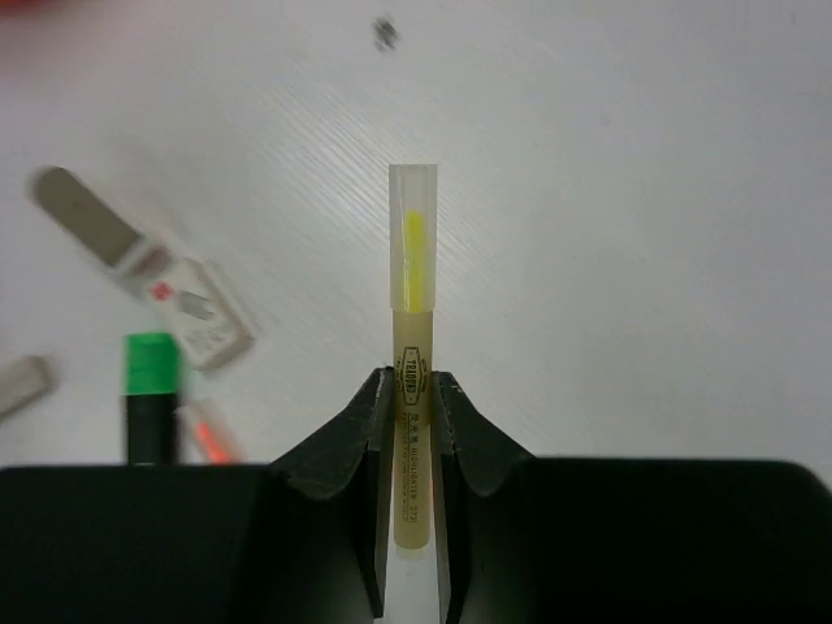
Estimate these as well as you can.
Query: Width of the white sleeved eraser at x=206, y=328 please. Report lengths in mm. No need to be exact.
Result: Roughly 30 millimetres.
Query: How long is the white sleeved eraser at x=206, y=328 from one end to the other? Report lengths in mm. No need to be exact.
Result: Around 57 millimetres long.
Query: What's the distance from my viewpoint to the white sleeved eraser at x=206, y=328? Report lengths in mm. No need to be exact.
Result: The white sleeved eraser at x=206, y=328 sits about 260 millimetres away.
Query: Between the white sleeved eraser at x=206, y=328 and the pen at x=411, y=181, what's the distance? Report lengths in mm. No need to be exact.
Result: That's roughly 170 millimetres.
